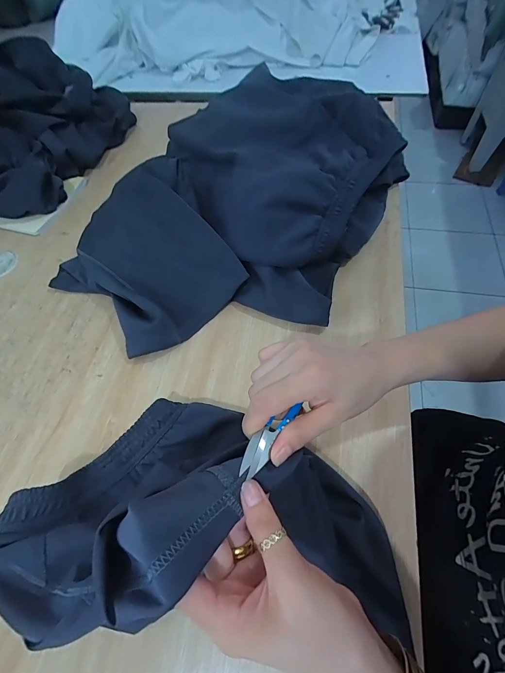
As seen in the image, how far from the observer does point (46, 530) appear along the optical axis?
0.277 meters

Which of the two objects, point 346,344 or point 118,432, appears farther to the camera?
point 346,344

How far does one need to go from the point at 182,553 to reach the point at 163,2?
123.2 cm

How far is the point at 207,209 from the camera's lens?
47.2 cm

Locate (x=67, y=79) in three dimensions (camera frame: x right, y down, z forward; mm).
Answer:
(-398, -553, 665)

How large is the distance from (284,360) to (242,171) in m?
0.349

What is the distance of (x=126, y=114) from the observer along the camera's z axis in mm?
736

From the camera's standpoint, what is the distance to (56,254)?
0.562 metres

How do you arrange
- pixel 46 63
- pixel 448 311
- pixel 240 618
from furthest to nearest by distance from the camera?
pixel 448 311, pixel 46 63, pixel 240 618

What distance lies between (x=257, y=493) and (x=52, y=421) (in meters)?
0.332

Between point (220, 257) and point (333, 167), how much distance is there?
8.23 inches

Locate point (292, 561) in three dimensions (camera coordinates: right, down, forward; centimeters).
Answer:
(2.3, 12.8, 17.6)

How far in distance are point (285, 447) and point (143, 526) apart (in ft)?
0.320

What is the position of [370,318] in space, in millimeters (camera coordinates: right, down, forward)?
(170, -26, 444)

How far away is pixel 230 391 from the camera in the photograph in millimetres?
403

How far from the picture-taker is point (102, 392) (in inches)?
16.47

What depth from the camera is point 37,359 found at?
17.79 inches

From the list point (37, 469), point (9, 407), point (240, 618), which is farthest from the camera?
point (9, 407)

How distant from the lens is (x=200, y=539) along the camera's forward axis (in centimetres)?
17.9

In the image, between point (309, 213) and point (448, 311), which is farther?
point (448, 311)

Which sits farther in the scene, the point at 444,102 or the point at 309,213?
the point at 444,102

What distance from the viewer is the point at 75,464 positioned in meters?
0.375

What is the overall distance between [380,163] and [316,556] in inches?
20.76
